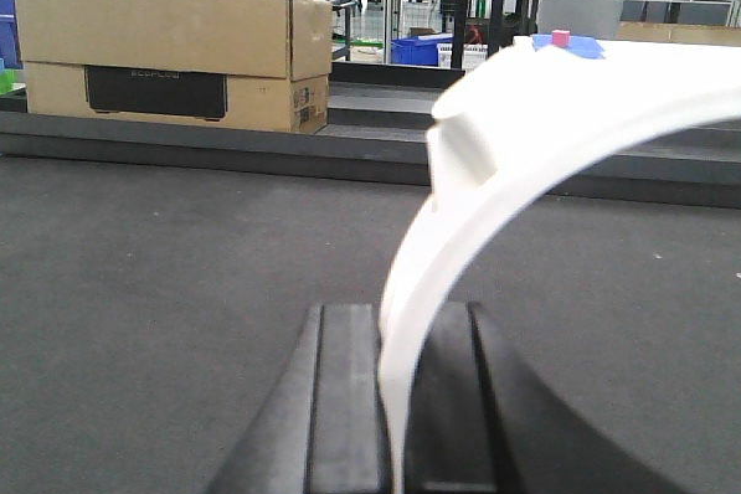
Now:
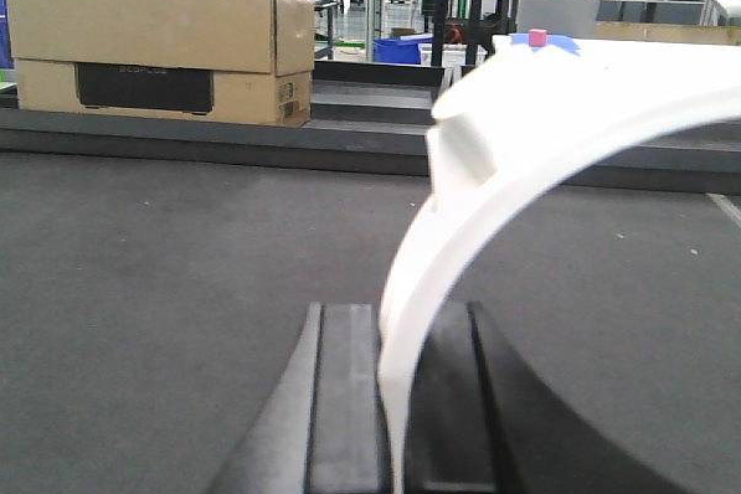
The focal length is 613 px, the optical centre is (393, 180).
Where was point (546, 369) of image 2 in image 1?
[582, 408]
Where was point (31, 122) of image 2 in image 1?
[40, 126]
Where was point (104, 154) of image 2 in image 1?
[115, 160]
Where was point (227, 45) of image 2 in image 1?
[241, 48]
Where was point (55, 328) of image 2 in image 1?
[54, 352]
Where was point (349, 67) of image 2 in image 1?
[367, 69]
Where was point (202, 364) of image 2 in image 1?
[209, 396]
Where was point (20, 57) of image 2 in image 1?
[29, 60]
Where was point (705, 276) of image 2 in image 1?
out of view
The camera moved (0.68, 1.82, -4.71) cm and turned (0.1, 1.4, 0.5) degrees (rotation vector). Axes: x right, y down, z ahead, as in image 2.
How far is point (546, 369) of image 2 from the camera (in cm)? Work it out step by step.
In image 1: (582, 408)
Lens distortion: small
Corrected for the turn = (582, 408) rotated by (-0.1, -1.4, -0.5) degrees = (568, 406)
Disparity in y = 406 − 369 = 37 px
Pixels from centre = 406 − 180 = 226 px
Depth = (focal length × move down − pixels from centre × move ahead) / disparity = (613 × 1.82 − 226 × (-4.71)) / 37 = (1115.66 − (-1064.46)) / 37 = 2180.12 / 37 = 58.9 cm
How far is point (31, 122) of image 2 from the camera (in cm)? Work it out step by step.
In image 1: (40, 126)
Lens distortion: small
Corrected for the turn = (40, 126) rotated by (-0.1, -1.4, -0.5) degrees = (19, 129)
Disparity in x = 19 − 31 = -12 px
Pixels from centre = 19 − 393 = -374 px
Depth = (focal length × move right − pixels from centre × move ahead) / disparity = (613 × 0.68 − (-374) × (-4.71)) / (-12) = (416.84 − 1761.54) / (-12) = -1344.7 / (-12) = 112.1 cm
